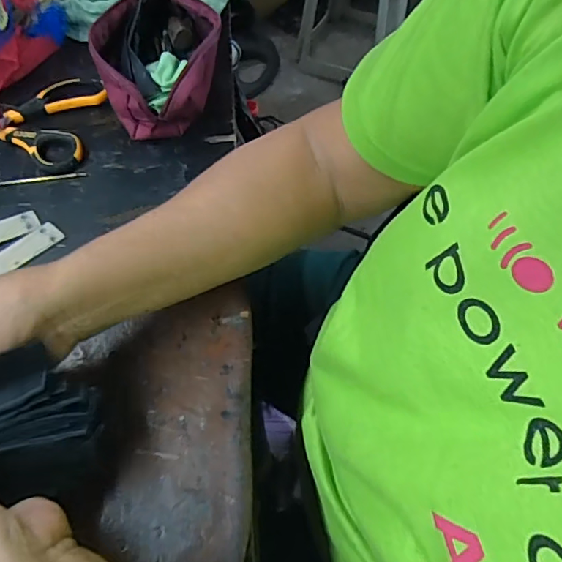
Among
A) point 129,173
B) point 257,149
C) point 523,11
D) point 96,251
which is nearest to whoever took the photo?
point 523,11

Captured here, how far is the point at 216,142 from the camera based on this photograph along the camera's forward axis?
1.591ft

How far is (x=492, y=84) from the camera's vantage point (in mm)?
226

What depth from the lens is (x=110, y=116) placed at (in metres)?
0.499

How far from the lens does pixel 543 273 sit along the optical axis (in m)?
0.207

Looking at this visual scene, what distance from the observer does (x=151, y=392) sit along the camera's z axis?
343 mm

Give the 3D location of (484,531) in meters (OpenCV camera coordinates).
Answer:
(0.077, 0.094, 0.218)

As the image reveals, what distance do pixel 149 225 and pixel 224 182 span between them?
0.201 ft

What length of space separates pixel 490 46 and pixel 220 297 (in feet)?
0.793

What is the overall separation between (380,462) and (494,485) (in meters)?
0.072

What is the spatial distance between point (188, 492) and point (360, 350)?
0.132 metres

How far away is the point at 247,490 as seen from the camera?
1.041ft

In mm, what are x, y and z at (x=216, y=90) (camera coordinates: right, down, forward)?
(-68, -198, 496)

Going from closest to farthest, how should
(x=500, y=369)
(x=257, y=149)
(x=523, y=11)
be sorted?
(x=523, y=11) → (x=500, y=369) → (x=257, y=149)

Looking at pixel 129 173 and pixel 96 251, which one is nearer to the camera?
pixel 96 251

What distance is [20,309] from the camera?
26.7 cm

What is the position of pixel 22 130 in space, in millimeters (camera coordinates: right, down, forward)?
(-261, -153, 476)

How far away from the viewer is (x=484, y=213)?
22.5 cm

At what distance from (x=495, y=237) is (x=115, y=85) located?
391mm

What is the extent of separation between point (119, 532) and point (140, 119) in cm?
34.2

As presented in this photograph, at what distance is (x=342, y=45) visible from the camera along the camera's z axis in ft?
5.276

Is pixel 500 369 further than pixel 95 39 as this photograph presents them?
No
